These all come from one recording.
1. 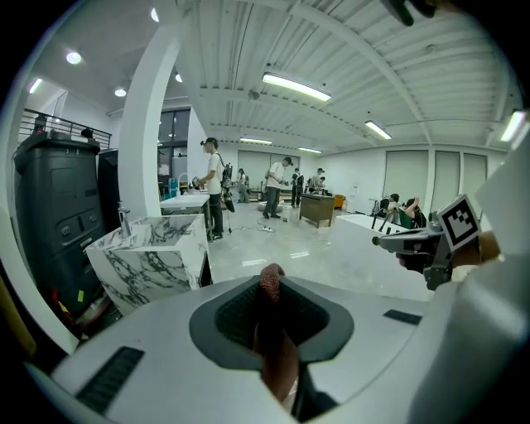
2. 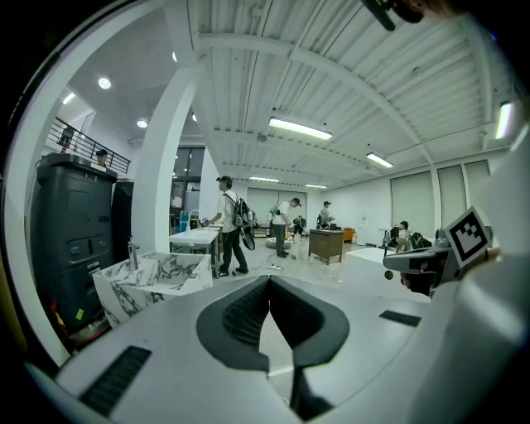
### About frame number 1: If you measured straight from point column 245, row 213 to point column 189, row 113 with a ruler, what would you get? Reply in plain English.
The direct distance between point column 245, row 213 and point column 189, row 113 works out to 17.7 feet.

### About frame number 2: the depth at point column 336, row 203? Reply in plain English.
Point column 336, row 203 is at a depth of 18.0 feet.

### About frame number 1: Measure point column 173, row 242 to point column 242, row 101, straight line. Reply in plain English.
Going straight from point column 173, row 242 to point column 242, row 101 covers 9.3 feet.

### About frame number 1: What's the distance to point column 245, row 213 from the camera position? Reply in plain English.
Relative to the camera, point column 245, row 213 sits at a depth of 12.6 feet.

